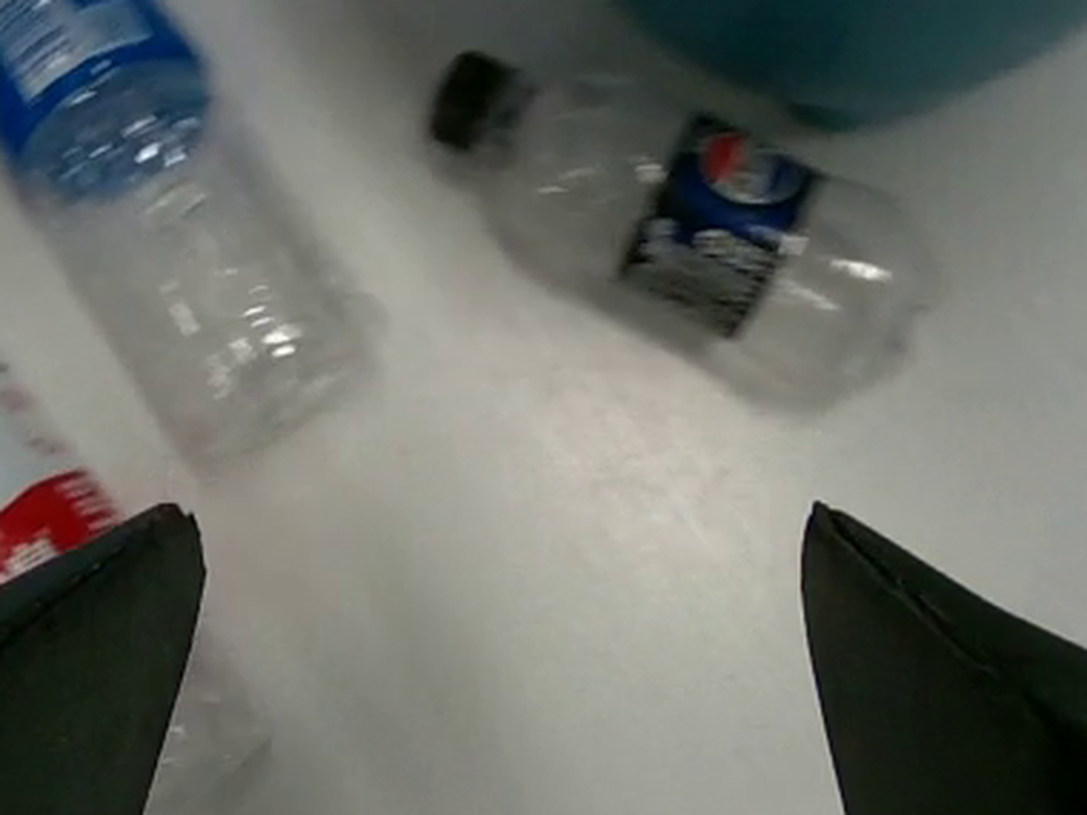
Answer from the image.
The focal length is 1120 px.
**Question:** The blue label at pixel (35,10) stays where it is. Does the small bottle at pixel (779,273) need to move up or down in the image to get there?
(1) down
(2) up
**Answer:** (2)

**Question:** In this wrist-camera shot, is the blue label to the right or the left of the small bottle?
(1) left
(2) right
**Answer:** (1)

